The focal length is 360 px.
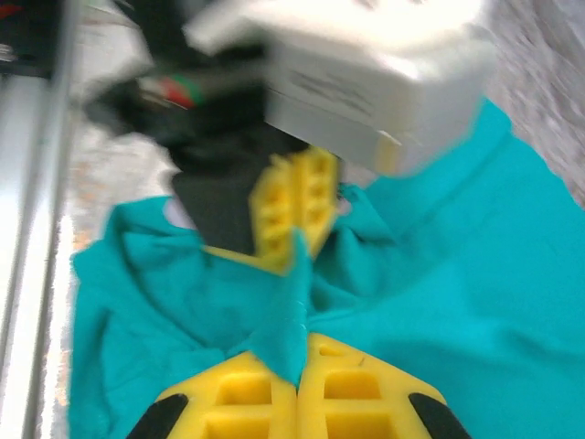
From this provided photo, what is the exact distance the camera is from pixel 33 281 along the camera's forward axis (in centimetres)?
22.2

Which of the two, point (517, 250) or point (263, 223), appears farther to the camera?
point (517, 250)

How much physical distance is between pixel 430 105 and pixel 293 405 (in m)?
0.062

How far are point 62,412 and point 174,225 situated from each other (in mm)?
125

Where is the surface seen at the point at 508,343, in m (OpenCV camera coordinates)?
(0.160, 0.092, 0.263)

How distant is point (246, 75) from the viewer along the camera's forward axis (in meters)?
0.107

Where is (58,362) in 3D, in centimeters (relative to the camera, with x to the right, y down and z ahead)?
(-13.9, 8.4, 20.9)

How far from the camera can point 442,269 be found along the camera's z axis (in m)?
0.271

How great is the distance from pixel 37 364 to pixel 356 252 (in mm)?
210

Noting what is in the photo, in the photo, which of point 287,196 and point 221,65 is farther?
point 287,196

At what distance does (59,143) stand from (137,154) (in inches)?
2.17

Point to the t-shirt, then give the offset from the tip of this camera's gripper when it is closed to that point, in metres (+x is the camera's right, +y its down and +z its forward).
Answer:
(457, 274), offset (0.125, 0.007, 0.181)

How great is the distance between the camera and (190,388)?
66mm

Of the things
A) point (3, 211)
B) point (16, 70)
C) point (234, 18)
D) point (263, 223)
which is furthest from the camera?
point (16, 70)

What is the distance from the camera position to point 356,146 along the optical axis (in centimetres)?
8.5

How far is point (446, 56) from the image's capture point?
69 mm

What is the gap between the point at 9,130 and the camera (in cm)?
26.0

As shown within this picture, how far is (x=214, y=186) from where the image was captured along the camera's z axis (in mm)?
127
